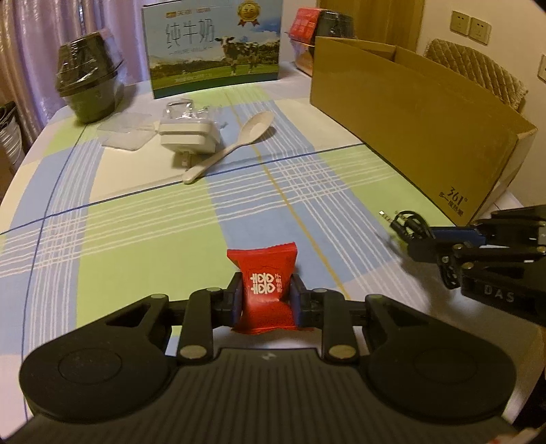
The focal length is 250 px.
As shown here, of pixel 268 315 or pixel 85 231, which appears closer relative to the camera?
pixel 268 315

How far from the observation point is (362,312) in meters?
0.09

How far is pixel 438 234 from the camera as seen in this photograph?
16.6cm

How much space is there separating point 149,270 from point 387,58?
537 mm

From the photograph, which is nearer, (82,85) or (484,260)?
(484,260)

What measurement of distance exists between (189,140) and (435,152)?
0.27 m

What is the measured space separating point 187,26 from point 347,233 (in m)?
0.44

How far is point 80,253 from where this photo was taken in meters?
0.20

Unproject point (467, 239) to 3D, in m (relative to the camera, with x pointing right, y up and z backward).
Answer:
(0.146, -0.015, -0.148)

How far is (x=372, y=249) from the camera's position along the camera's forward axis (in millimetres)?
217

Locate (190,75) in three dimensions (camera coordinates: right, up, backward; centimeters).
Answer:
(-15.6, 28.1, -42.7)

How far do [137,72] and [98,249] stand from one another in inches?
51.72

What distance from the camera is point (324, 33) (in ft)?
1.40

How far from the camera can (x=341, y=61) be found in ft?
1.00

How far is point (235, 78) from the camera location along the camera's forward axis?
0.47 metres

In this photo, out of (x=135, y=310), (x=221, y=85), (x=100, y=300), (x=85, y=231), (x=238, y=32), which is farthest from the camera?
(x=221, y=85)

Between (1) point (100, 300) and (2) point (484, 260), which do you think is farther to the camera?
(1) point (100, 300)

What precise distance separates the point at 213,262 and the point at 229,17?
0.44 metres

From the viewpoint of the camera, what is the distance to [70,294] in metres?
0.17

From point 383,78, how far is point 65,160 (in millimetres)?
468

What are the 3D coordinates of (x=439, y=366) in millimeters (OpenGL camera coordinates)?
(43, -37, -46)

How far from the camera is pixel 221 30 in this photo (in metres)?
0.38

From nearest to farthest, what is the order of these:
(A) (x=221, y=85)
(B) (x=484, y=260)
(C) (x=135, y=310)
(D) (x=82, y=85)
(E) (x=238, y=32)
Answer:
(C) (x=135, y=310) → (B) (x=484, y=260) → (D) (x=82, y=85) → (E) (x=238, y=32) → (A) (x=221, y=85)
